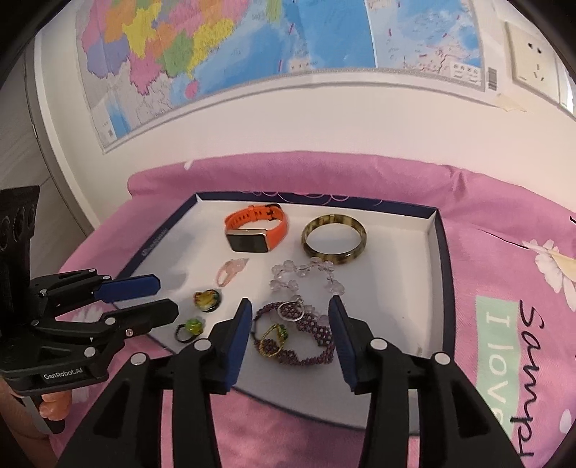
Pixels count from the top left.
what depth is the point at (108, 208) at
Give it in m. 0.769 metres from the camera.
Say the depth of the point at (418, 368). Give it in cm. It's roughly 6.5 centimetres from the lens.
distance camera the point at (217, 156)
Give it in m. I'd estimate 0.349 metres.
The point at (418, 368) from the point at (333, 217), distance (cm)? approx 17.6 centimetres
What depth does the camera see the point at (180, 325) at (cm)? Its depth is about 16.4 centimetres.
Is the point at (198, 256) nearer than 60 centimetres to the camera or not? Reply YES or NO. YES.
